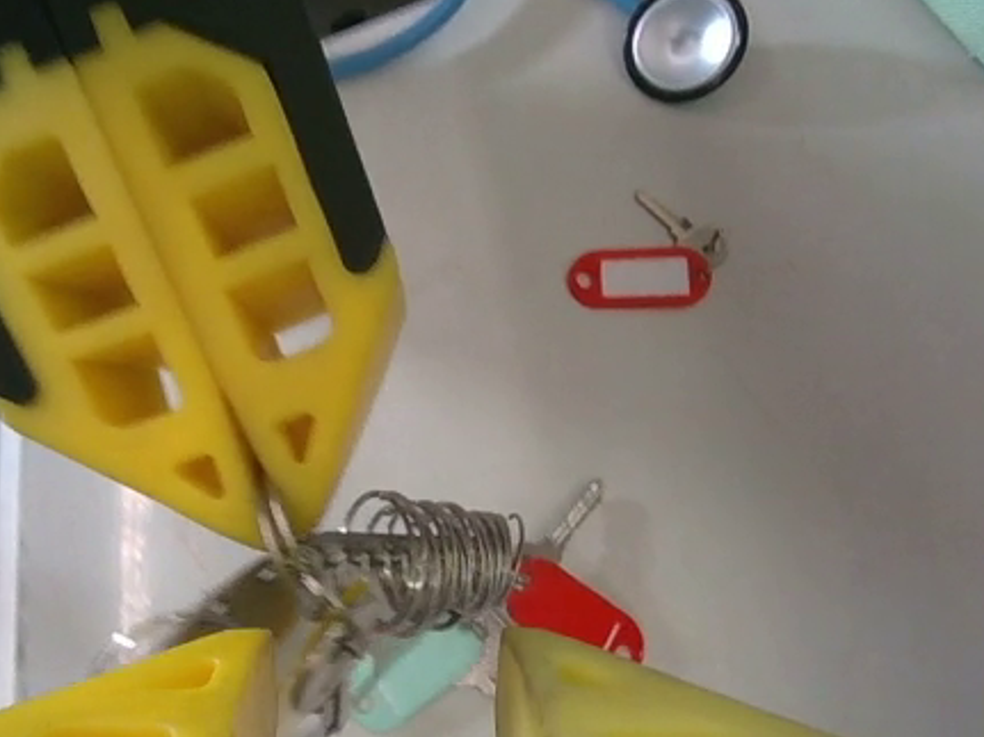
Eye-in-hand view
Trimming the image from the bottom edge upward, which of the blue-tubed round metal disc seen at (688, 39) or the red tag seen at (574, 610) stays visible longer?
the blue-tubed round metal disc

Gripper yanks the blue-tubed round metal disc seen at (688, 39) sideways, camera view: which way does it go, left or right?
left

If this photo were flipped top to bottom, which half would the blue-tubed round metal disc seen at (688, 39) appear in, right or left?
right

